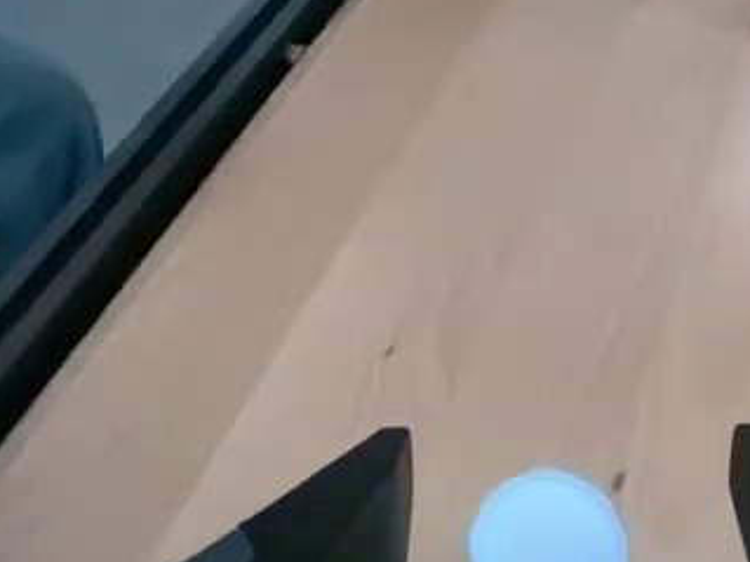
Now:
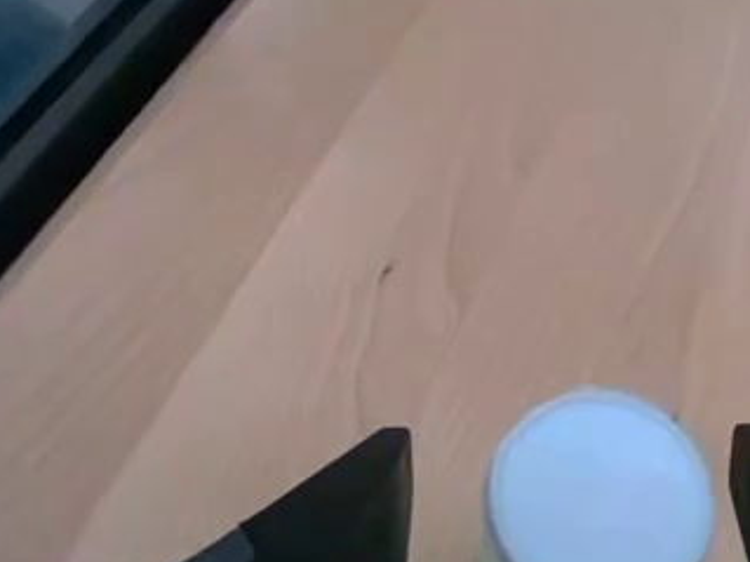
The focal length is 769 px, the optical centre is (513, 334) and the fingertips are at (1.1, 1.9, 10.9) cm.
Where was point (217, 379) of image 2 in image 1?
[250, 447]
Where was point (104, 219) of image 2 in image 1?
[154, 311]
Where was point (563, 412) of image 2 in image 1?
[524, 484]
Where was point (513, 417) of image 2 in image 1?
[491, 483]
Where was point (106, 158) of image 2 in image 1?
[151, 258]
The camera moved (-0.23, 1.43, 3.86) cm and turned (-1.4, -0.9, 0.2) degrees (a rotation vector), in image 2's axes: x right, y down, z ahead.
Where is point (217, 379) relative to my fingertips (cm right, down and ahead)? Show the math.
Same point in image 1: (250, 447)
Lens distortion: small
Without the rotation = (250, 447) rotated by (1.4, 0.9, -0.2) degrees = (265, 428)
Disparity in y = 428 - 379 = 49 px
Pixels from centre = 428 - 334 = 94 px
Depth = (focal length * move down - pixels from centre * move ahead) / disparity = (769 * 1.43 - 94 * 3.86) / 49 = (1099.67 - 362.84) / 49 = 736.83 / 49 = 15.0 cm
Right of the camera = (x - centre x) * depth / focal length = (217 - 513) * 15.0 / 769 = -5.8 cm
Down from the camera = (y - centre y) * depth / focal length = (379 - 334) * 15.0 / 769 = 0.9 cm
From the fingertips = (right, down, depth) - fingertips = (-5.8, 0.9, 15.0) - (1.1, 1.9, 10.9) = (-6.9, -1.0, 4.1) cm
Between the fingers? no
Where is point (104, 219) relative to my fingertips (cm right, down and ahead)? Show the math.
Same point in image 1: (154, 311)
Lens distortion: small
Without the rotation = (154, 311) rotated by (1.4, 0.9, -0.2) degrees = (168, 294)
Disparity in y = 294 - 219 = 75 px
Pixels from centre = 294 - 334 = -40 px
Depth = (focal length * move down - pixels from centre * move ahead) / disparity = (769 * 1.43 - (-40) * 3.86) / 75 = (1099.67 - (-154.4)) / 75 = 1254.07 / 75 = 16.7 cm
Right of the camera = (x - centre x) * depth / focal length = (104 - 513) * 16.7 / 769 = -8.9 cm
Down from the camera = (y - centre y) * depth / focal length = (219 - 334) * 16.7 / 769 = -2.5 cm
From the fingertips = (right, down, depth) - fingertips = (-8.9, -2.5, 16.7) - (1.1, 1.9, 10.9) = (-10.0, -4.4, 5.8) cm
Between the fingers? no
